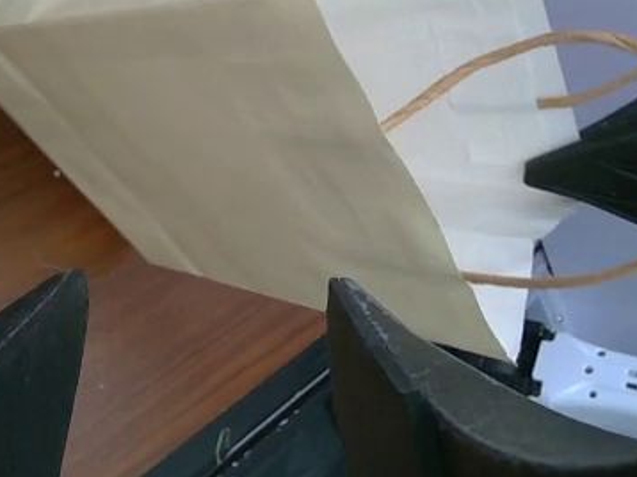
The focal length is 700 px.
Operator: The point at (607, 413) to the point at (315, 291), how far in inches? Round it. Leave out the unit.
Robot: 12
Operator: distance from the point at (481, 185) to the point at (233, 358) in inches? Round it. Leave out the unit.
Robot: 11
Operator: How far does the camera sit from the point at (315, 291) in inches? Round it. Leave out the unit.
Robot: 13
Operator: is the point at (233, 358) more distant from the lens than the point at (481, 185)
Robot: Yes.
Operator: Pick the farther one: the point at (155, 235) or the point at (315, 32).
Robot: point at (155, 235)
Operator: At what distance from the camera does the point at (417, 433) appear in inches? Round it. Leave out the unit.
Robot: 3
